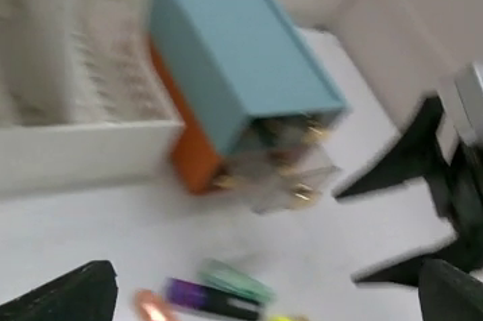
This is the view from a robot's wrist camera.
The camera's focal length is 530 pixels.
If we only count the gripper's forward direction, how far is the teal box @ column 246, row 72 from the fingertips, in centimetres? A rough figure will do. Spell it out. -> thirty-eight centimetres
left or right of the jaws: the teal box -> left
